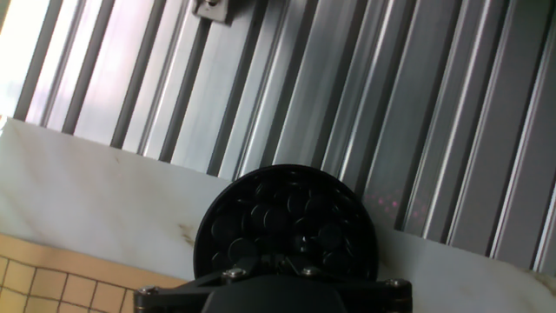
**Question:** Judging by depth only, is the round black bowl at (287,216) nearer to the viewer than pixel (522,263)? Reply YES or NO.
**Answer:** YES

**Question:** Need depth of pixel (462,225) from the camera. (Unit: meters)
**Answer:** 0.329 m

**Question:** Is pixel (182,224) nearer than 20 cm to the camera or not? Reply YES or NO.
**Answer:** NO

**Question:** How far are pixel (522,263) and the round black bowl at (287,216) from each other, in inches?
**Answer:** 8.2 in

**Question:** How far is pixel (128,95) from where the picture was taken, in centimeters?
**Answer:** 31.9 cm

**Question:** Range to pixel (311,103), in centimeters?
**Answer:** 32.5 cm

